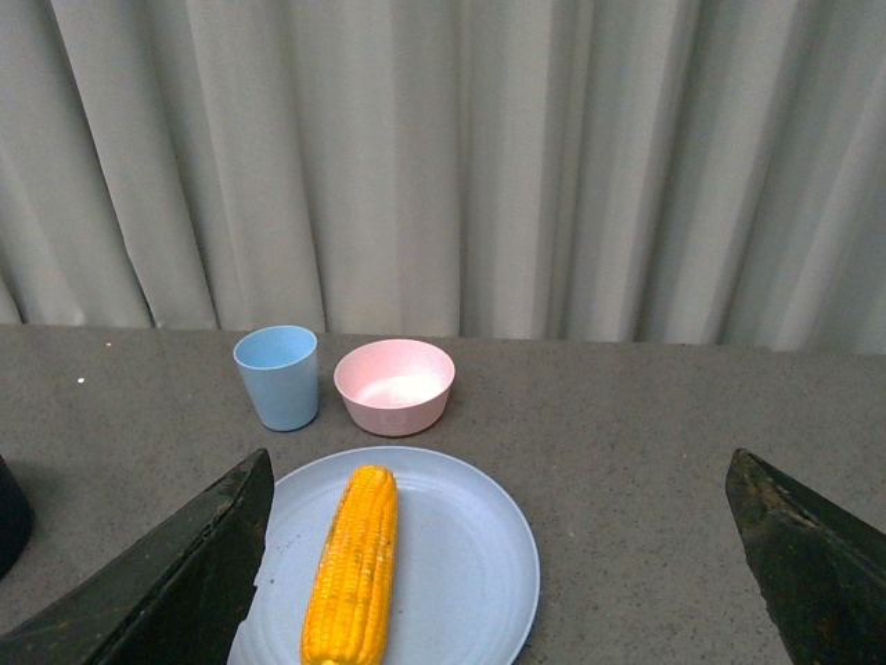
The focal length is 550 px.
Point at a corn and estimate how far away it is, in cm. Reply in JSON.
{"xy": [346, 617], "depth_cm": 31.5}
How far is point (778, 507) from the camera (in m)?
0.08
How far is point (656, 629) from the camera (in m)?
0.36
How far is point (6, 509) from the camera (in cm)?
41.6
